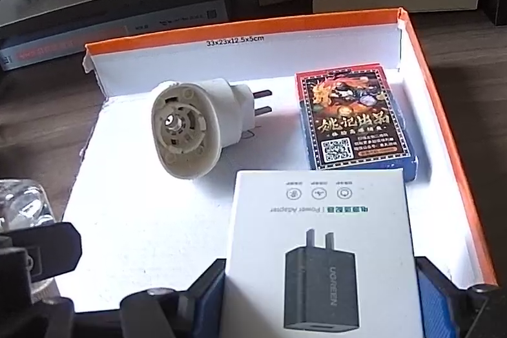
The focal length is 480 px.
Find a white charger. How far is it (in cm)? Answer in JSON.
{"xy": [194, 118], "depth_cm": 25.8}
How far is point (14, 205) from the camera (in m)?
0.144
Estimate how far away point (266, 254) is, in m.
0.129
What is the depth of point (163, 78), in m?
0.336
